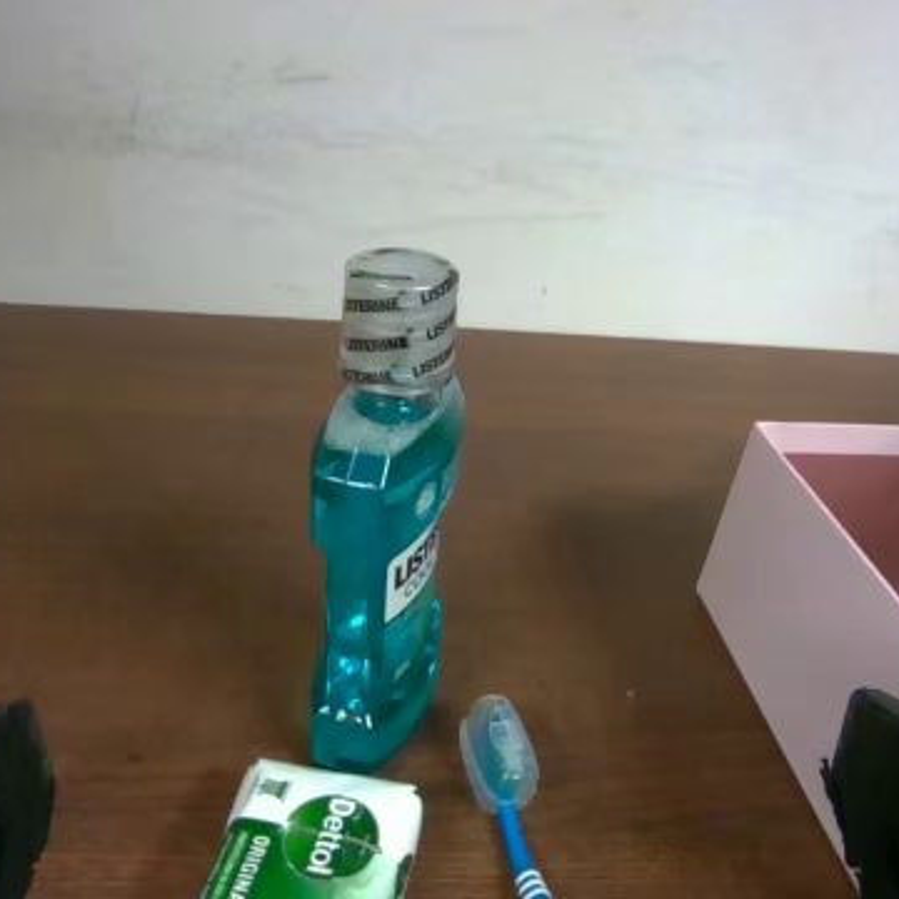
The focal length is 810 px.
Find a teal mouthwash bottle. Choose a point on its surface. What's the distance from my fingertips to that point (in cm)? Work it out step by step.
Where the fingertips would meet: at (442, 738), depth: about 9.5 cm
Teal mouthwash bottle: at (388, 440), depth: about 22.1 cm
Ahead = object depth - fingertip depth = 22.1 - 9.5 = 12.6 cm
Right of the fingertips: about -1.6 cm
Down from the fingertips: about -3.7 cm
Total distance = sqrt(ahead^2 + right^2 + down^2) = sqrt(12.6^2 + (-1.6)^2 + (-3.7)^2) = 13.2 cm
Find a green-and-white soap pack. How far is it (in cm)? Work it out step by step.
Position in the image: (323, 832)
Edges: (227, 827), (412, 858)
Size in the image = sqrt((412 - 227)^2 + (858 - 827)^2) = 188 px
Real size: about 5.3 cm
Distance from the camera = focal length * real size / size in the image = 810 * 5.3 / 188 = 22.8 cm
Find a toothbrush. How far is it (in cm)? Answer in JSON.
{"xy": [493, 740], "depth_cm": 27.7}
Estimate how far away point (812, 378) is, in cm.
61.4
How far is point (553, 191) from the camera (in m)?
0.582
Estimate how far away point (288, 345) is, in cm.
57.6
